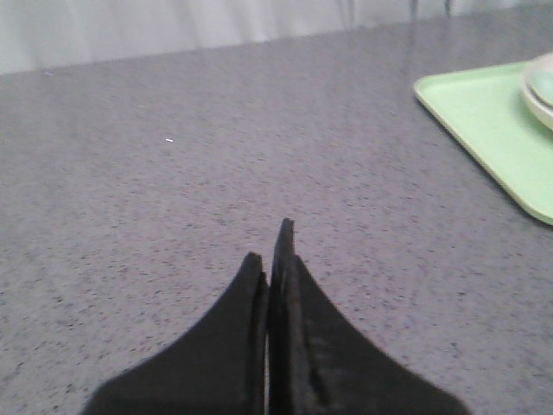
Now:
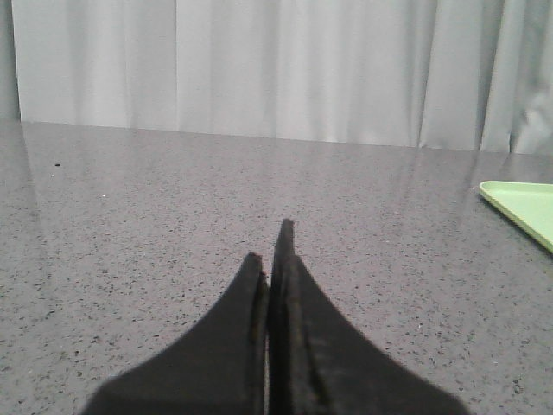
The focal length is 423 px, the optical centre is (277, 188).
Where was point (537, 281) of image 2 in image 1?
[471, 210]
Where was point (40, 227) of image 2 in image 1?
out of view
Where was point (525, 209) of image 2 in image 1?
[461, 108]
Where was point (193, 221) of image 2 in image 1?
[133, 209]
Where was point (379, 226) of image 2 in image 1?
[322, 169]
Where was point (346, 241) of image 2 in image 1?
[292, 200]
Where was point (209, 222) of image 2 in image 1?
[149, 206]
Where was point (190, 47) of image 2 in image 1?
out of view
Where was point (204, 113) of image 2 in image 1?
[111, 37]
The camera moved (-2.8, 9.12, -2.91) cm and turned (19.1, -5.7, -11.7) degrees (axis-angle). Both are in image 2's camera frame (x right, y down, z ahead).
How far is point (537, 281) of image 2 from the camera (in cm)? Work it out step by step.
In image 1: (471, 210)
Lens distortion: small
Without the rotation = (471, 210) rotated by (-19.1, 5.7, 11.7) degrees = (521, 416)
Disparity in y = 416 - 281 = 135 px
Pixels from centre = 416 - 188 = 228 px
Depth = (focal length * move down - pixels from centre * move ahead) / disparity = (423 * 9.12 - 228 * (-2.91)) / 135 = (3857.76 - (-663.48)) / 135 = 4521.24 / 135 = 33.5 cm
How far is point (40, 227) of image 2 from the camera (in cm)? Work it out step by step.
In image 1: out of view, so can't triangulate
Estimated depth ~ 37.6 cm
